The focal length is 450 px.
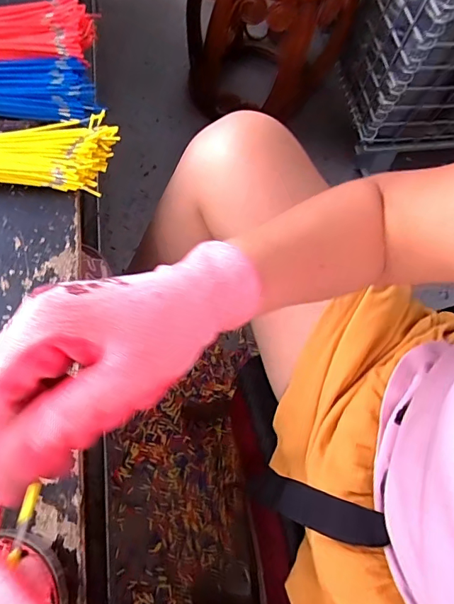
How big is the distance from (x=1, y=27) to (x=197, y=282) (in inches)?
16.59

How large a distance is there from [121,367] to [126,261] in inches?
32.73

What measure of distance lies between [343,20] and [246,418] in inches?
33.69

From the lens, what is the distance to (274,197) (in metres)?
0.45

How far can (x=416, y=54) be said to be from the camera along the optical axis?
0.83 metres

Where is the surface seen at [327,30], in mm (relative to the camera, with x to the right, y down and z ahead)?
(205, -584, 995)

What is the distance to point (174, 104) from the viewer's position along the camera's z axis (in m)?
1.16

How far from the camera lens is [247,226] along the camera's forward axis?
46.6 centimetres

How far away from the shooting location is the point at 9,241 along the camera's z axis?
15.18 inches

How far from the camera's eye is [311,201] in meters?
0.33

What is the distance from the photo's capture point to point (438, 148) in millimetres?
1106

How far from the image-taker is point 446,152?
1138mm

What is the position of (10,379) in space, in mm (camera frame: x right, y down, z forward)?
(-85, 30, 165)

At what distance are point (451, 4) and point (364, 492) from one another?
2.485 feet

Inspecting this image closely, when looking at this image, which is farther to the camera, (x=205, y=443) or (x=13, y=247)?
(x=205, y=443)

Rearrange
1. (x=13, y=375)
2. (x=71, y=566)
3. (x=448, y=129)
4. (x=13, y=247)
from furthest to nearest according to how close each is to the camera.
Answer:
(x=448, y=129), (x=13, y=247), (x=71, y=566), (x=13, y=375)

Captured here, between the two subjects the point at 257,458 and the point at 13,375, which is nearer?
the point at 13,375

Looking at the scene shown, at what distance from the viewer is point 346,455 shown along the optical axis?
1.322 ft

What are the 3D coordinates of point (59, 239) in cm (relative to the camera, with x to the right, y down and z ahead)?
(-15.7, -5.8, 39.4)

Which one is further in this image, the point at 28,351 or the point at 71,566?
the point at 71,566

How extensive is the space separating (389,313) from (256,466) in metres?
0.23

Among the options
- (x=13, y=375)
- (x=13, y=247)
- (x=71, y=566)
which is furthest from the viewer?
(x=13, y=247)

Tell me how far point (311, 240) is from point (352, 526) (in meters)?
0.23
